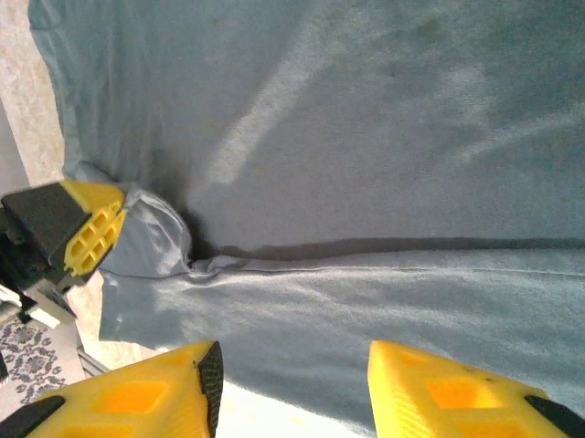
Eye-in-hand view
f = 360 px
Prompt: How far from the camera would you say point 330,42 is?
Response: 0.174m

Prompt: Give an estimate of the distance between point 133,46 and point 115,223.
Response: 0.142m

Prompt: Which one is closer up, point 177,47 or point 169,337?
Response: point 177,47

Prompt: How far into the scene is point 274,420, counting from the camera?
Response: 0.300m

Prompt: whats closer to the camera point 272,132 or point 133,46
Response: point 272,132

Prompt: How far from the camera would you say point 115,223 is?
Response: 0.263m

